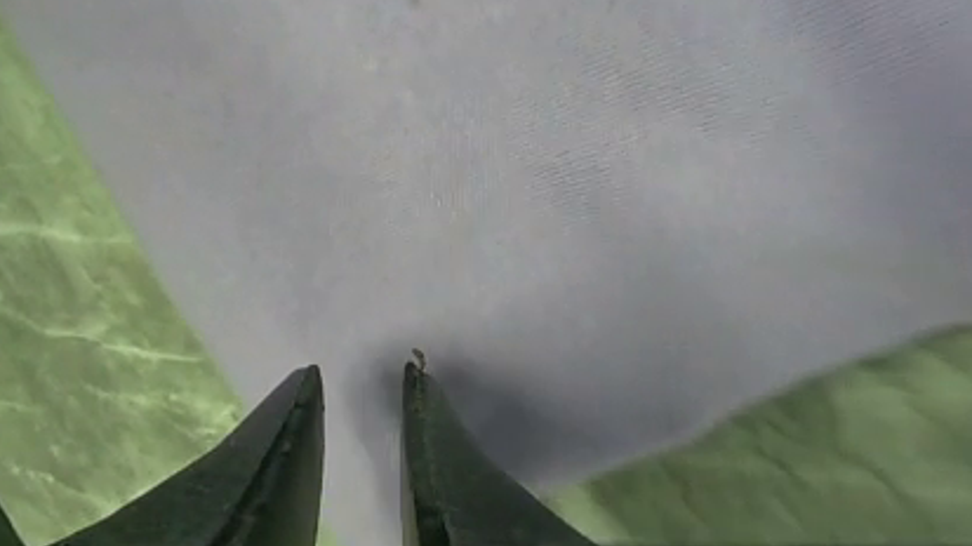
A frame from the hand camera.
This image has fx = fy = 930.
side-to-side offset of the cloth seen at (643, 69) from fingertips
Answer in millimetres.
=> Right by 40 mm.
Could you estimate how far the cloth is from the camera? Answer in millimetres.
=> About 127 mm.
